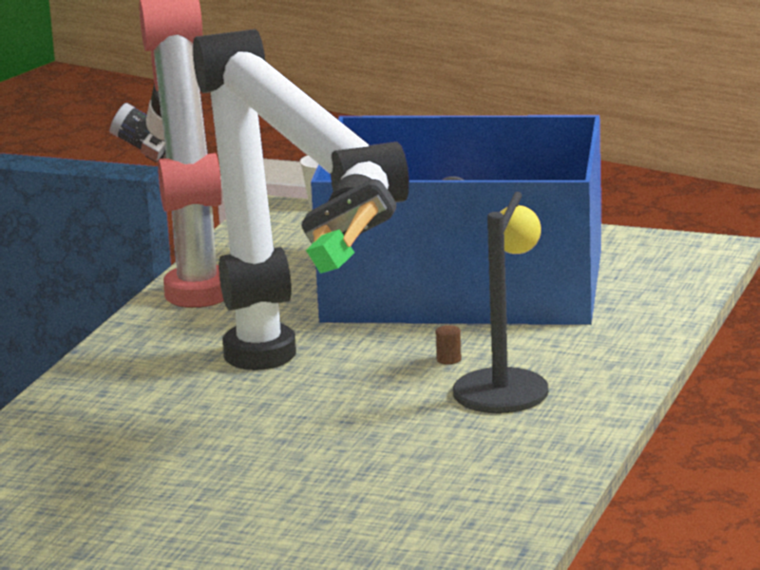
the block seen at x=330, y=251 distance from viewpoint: 10.5 feet
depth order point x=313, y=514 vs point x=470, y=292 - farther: point x=470, y=292
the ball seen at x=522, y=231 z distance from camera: 11.8 feet
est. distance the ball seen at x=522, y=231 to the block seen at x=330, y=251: 1.5 feet
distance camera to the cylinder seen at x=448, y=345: 12.0 feet
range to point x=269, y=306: 12.1 feet
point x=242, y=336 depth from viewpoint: 12.1 feet
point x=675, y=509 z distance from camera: 17.1 feet
